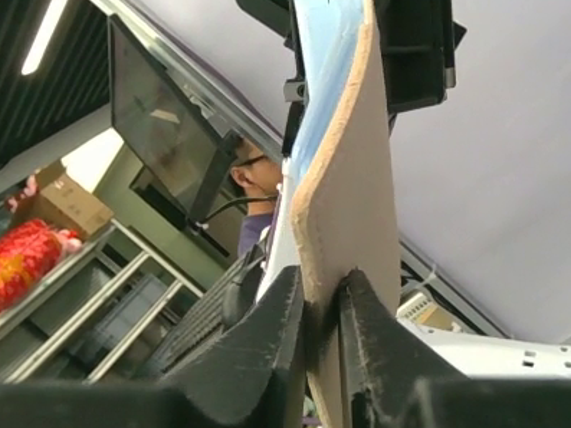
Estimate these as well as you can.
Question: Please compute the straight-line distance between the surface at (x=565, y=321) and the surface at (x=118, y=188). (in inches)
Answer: 154.6 in

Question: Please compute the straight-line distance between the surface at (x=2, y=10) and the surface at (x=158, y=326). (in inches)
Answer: 85.0 in

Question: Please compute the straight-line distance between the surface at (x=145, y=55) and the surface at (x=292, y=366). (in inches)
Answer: 24.9 in

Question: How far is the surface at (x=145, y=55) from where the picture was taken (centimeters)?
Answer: 68.1 cm

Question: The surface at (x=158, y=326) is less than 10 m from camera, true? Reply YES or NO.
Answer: YES

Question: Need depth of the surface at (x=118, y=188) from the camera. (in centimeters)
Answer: 440.9 cm

